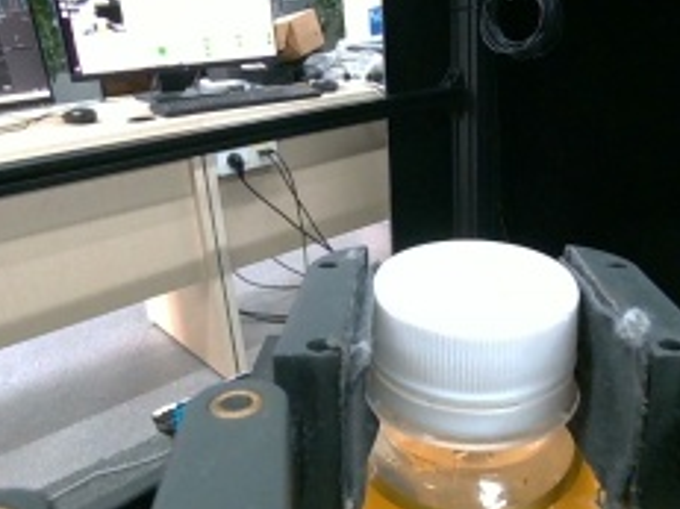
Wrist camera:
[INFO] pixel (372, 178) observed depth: 190.8 cm
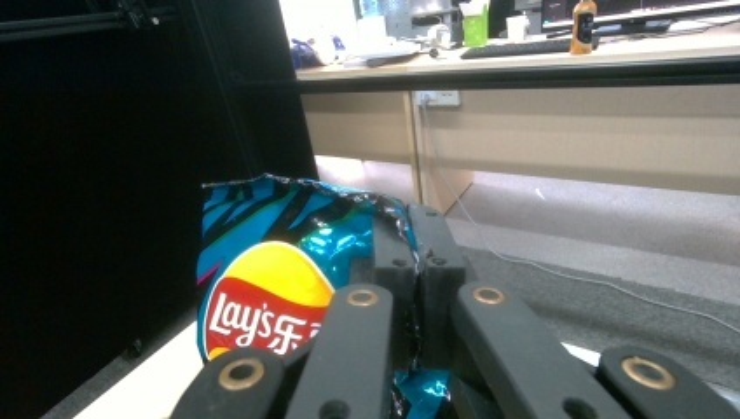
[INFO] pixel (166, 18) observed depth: 107.6 cm
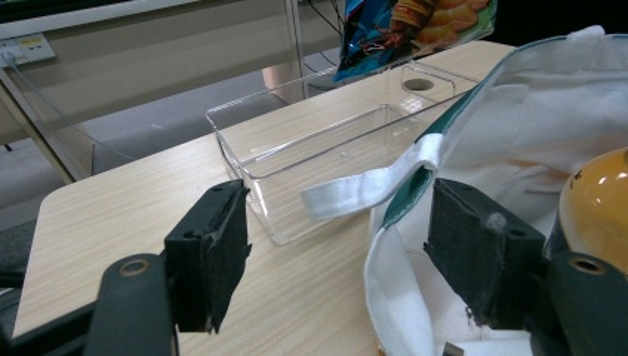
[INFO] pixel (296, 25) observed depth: 158.7 cm
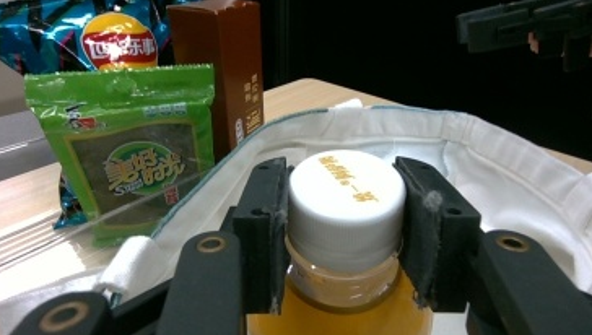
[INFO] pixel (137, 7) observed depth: 29.4 cm
